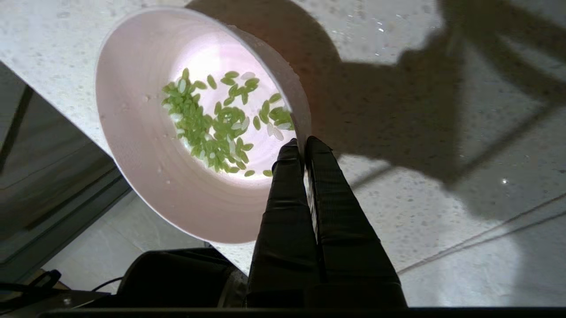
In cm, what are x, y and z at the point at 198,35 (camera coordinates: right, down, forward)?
(-4.6, -7.0, 15.7)

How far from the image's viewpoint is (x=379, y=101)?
0.16m

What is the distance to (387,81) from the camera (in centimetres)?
15.0

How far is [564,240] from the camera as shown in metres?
0.16

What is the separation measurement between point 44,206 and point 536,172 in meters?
0.88

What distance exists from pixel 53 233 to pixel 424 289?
0.88m

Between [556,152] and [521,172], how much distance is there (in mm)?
18

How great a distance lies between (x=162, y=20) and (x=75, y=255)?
2.11m

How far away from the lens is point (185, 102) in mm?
183

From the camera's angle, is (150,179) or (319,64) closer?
(319,64)

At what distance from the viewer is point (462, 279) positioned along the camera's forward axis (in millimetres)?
193

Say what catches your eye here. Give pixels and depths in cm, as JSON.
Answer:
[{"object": "bowl", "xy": [146, 168], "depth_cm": 18.2}]

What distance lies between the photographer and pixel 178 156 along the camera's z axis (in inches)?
7.71

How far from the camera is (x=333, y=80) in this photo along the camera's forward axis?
0.16 m

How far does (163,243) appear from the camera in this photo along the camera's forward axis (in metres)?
1.45

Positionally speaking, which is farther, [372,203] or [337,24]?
[372,203]

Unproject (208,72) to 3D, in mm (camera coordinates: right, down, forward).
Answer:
(-44, -53, 170)

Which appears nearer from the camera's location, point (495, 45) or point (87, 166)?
point (495, 45)
